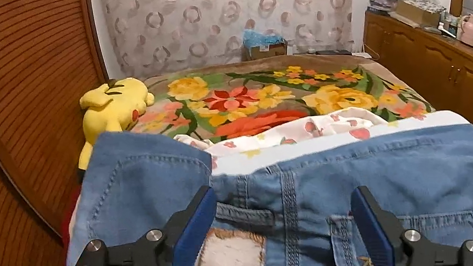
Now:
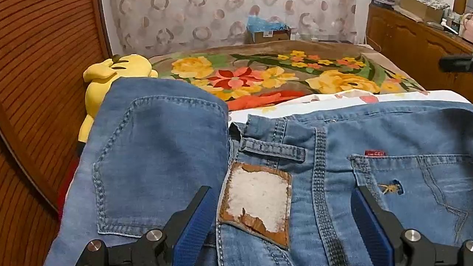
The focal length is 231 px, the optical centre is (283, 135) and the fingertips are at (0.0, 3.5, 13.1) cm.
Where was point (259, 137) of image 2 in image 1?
[227, 202]
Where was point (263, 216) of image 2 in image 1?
out of view
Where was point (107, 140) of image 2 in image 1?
[98, 198]
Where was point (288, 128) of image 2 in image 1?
[250, 191]
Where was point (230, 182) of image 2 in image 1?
[203, 255]
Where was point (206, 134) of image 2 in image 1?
[186, 197]
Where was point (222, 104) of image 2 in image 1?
[203, 158]
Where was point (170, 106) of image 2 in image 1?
[152, 167]
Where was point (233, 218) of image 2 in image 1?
out of view
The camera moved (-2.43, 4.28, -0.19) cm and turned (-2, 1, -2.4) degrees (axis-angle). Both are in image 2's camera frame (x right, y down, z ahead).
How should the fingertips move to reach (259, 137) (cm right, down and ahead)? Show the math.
Match in image 1: (227, 202)
Lens distortion: small
With the camera's turn undone = (227, 202) rotated by (2, -1, 2.4) degrees = (221, 191)
Parallax in y = 191 − 137 = 54 px
Pixels from centre = 191 − 135 = 56 px
Depth = (focal length × move down − pixels from centre × move ahead) / parallax = (231 × 4.28 − 56 × (-0.19)) / 54 = (988.68 − (-10.64)) / 54 = 999.32 / 54 = 18.5 cm
Right of the camera = (x − centre x) × depth / focal length = (259 − 283) × 18.5 / 231 = -1.9 cm
Down from the camera = (y − centre y) × depth / focal length = (137 − 135) × 18.5 / 231 = 0.2 cm
From the fingertips = (right, down, depth) − fingertips = (-1.9, 0.2, 18.5) − (0.0, 3.5, 13.1) = (-1.9, -3.3, 5.4) cm
Between the fingers? no
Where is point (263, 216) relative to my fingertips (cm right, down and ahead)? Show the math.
Match in image 1: out of view, so can't triangulate
Depth by eye ≈ 12.9 cm
Right of the camera ≈ -1.2 cm
Down from the camera ≈ 4.7 cm
From the fingertips = (right, down, depth) − fingertips = (-1.2, 4.7, 12.9) − (0.0, 3.5, 13.1) = (-1.2, 1.2, -0.2) cm
Between the fingers? maybe
